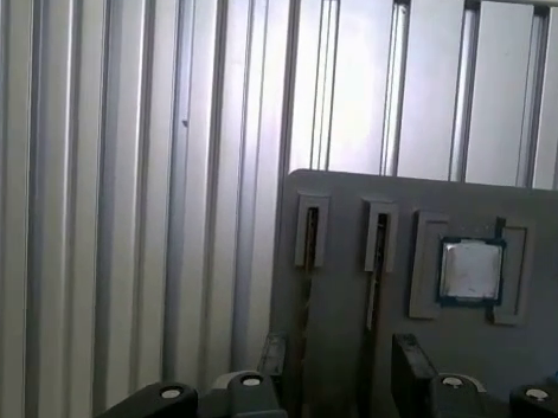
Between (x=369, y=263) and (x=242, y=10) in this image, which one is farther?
(x=242, y=10)

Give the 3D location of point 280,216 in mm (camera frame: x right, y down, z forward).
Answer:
(1, 4, 266)

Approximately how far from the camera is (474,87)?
0.256 m

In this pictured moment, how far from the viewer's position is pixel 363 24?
0.845 ft

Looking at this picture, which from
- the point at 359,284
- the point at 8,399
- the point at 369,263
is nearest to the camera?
the point at 369,263

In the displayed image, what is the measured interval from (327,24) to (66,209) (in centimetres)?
18.0

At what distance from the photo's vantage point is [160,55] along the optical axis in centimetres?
26.4

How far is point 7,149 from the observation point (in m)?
0.272

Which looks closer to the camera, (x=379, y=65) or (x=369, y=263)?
(x=369, y=263)

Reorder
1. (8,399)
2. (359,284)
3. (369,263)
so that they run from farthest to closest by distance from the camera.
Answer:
(8,399) → (359,284) → (369,263)

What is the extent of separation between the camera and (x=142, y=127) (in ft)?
0.882

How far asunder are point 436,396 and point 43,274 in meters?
0.244

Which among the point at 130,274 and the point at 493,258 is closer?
the point at 493,258

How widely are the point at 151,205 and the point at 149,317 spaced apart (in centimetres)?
6.5

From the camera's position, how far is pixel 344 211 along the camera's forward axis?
0.254m

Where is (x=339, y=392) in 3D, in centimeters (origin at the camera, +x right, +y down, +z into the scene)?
(3.4, 10.4, 26.1)

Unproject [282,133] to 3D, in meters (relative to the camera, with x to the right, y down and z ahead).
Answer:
(0.002, -0.042, 0.263)

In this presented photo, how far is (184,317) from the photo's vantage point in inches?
10.72

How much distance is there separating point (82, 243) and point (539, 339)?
0.873 feet

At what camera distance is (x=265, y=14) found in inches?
10.27

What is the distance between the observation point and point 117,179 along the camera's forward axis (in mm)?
270

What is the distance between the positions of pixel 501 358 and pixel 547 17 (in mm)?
194

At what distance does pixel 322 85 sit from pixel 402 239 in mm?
96
